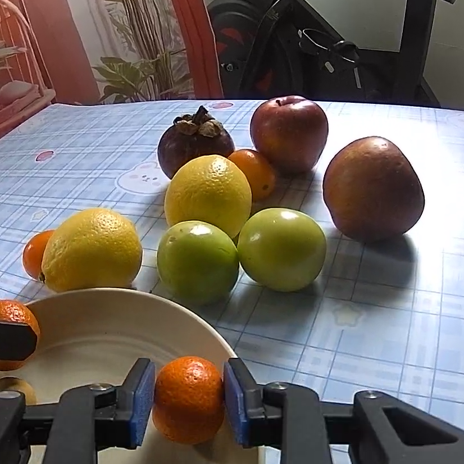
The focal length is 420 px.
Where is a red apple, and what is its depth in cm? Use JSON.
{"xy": [290, 128], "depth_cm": 28.9}
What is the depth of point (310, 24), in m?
0.937
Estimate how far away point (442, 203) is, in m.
0.259
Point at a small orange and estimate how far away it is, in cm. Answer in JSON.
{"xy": [187, 412], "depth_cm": 13.5}
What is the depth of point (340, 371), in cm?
19.2
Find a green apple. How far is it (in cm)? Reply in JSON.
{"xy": [280, 242], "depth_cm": 21.5}
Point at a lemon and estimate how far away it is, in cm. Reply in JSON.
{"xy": [209, 189], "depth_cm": 25.2}
